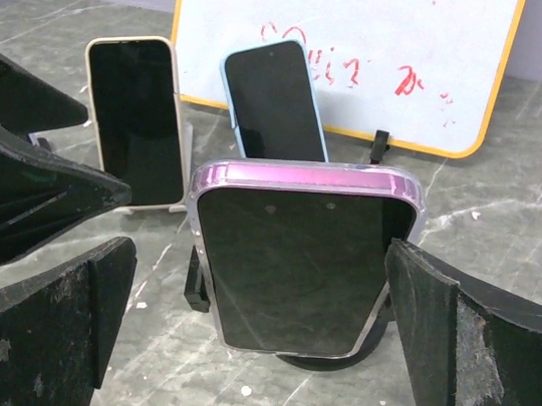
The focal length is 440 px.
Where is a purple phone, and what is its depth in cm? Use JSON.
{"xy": [298, 222], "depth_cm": 15.1}
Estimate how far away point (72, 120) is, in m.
0.30
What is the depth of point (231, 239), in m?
0.16
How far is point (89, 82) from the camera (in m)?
0.37
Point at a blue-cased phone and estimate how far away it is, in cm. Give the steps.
Position in the image: (269, 88)
Edges: (231, 116), (315, 98)
Span in pixels = sqrt((315 - 231)^2 + (116 - 98)^2) = 86 px
Real span: about 7.5 cm
Distance from the camera = focal length * real span / span in pixels = 440 * 7.5 / 86 = 38.4 cm
